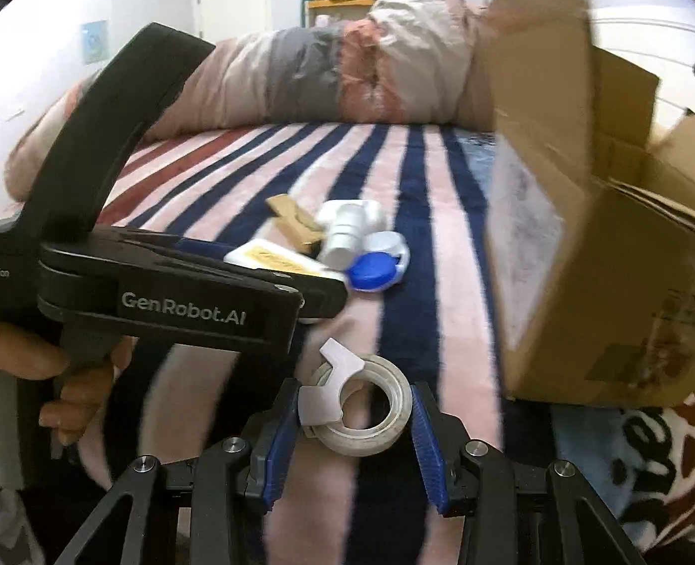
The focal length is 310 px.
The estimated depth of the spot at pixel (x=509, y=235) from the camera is 14.8 cm.
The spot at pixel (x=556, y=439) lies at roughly 10.5 cm from the camera.
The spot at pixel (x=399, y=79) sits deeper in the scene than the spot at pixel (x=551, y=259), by 39.8 cm.
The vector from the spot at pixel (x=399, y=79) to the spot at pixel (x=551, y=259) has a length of 55.2 cm.
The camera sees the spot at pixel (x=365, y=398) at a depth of 12.7 cm.
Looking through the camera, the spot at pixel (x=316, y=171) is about 34.0 cm away.
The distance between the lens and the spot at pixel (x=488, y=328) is 15.9 cm.
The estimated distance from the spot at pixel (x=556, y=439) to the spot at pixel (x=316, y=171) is 33.6 cm.
